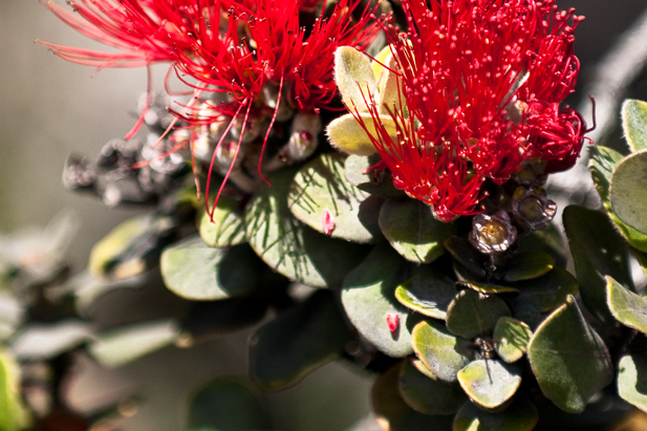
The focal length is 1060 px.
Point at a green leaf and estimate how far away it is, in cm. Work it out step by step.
Pixel: (296, 239)
Edges: (252, 199), (341, 281)
Apparent span = √((341 − 252)² + (281 − 199)²) = 121 px
Actual span ≈ 2.2 cm
Distance from the camera = focal length × actual span ÷ apparent span = 1060 × 2.2 ÷ 121 = 19.3 cm
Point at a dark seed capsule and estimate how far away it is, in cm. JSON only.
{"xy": [533, 210], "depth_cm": 17.9}
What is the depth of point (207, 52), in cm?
19.2
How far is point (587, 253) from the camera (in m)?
0.19
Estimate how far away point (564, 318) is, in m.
0.17
